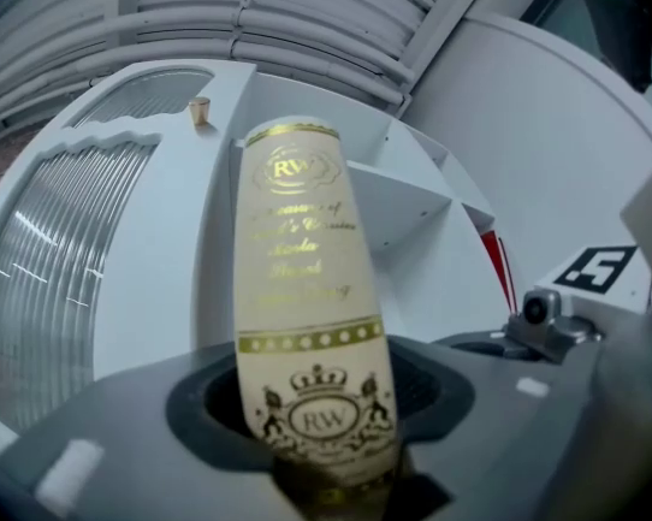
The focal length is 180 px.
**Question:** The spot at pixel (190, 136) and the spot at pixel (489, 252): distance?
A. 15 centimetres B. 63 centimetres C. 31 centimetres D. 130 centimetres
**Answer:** B

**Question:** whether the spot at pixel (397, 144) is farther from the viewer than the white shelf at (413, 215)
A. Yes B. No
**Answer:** A

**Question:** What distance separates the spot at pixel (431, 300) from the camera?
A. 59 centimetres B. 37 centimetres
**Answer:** B

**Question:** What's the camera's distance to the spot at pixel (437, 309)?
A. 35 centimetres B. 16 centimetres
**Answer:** A

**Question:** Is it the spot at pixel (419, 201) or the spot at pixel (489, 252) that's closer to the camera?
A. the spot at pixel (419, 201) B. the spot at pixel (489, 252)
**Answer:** A

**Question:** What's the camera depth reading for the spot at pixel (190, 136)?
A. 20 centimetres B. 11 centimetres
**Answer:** B

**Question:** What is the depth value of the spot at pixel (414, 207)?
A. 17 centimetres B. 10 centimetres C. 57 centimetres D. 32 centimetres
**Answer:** D

